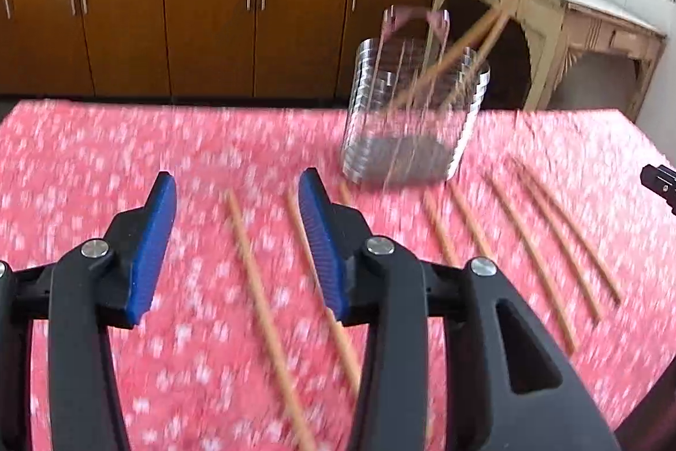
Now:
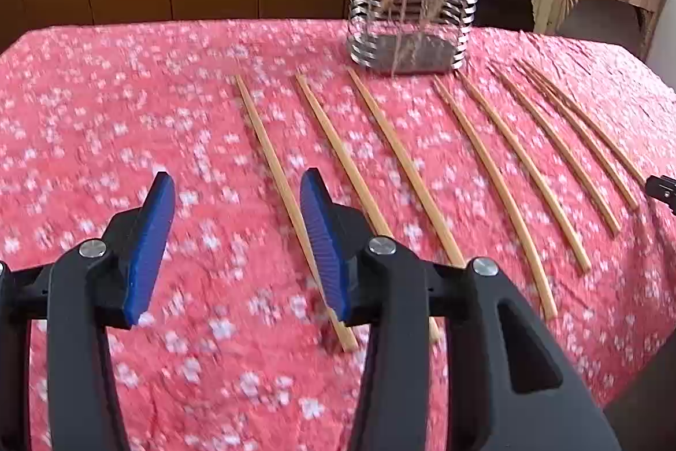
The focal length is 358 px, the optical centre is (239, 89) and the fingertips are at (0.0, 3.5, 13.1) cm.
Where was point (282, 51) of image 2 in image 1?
[275, 158]
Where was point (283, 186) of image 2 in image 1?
[268, 324]
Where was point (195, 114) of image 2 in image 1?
[188, 238]
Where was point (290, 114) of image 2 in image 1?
[280, 240]
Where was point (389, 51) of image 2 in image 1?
[383, 161]
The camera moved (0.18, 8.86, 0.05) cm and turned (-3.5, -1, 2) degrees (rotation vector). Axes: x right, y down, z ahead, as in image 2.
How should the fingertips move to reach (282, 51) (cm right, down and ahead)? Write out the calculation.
Match in image 1: (275, 158)
Lens distortion: small
Corrected for the turn = (275, 158) rotated by (3.5, 1, -2) degrees = (283, 134)
Parallax in y = 134 - 51 = 83 px
Pixels from centre = 134 - 89 = 45 px
Depth = (focal length · move down - pixels from centre · move ahead) / parallax = (358 · 8.86 - 45 · 0.05) / 83 = (3171.88 - 2.25) / 83 = 3169.63 / 83 = 38.2 cm
Right of the camera = (x - centre x) · depth / focal length = (282 - 239) · 38.2 / 358 = 4.6 cm
Down from the camera = (y - centre y) · depth / focal length = (51 - 89) · 38.2 / 358 = -4.1 cm
Offset = (right, down, depth) - fingertips = (4.6, -4.1, 38.2) - (0.0, 3.5, 13.1) = (4.6, -7.6, 25.1) cm
Is that point where the fingertips would close? no
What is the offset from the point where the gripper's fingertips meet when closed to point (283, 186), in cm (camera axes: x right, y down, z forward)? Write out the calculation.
Match in image 1: (268, 324)
Lens distortion: too large to triangulate
Depth ≈ 21.6 cm
Right of the camera ≈ 2.8 cm
Down from the camera ≈ 6.0 cm
Offset = (right, down, depth) - fingertips = (2.8, 6.0, 21.6) - (0.0, 3.5, 13.1) = (2.8, 2.5, 8.5) cm
Is that point where the fingertips would close? no
